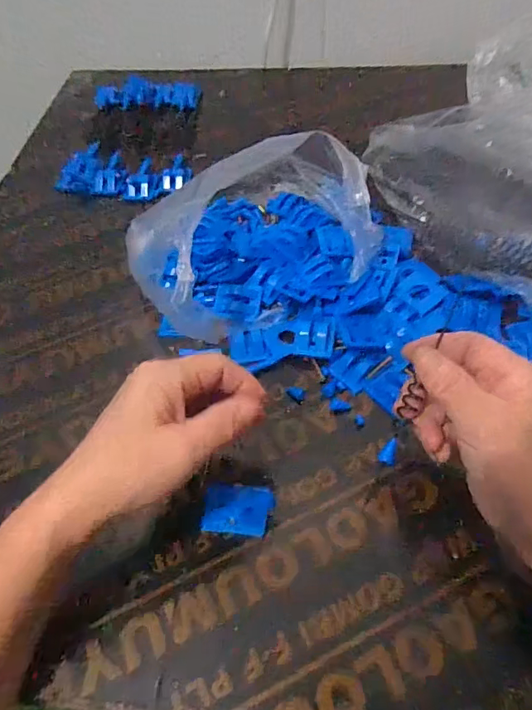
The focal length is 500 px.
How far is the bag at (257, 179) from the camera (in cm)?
45.6
